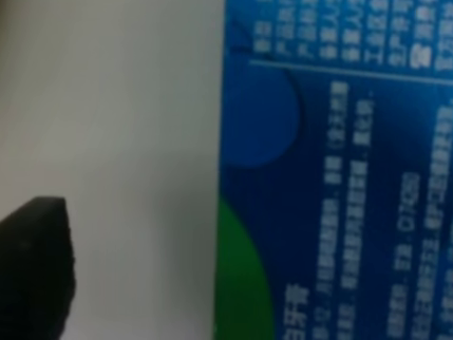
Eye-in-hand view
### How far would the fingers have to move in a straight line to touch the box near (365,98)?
Around 1.7 inches.

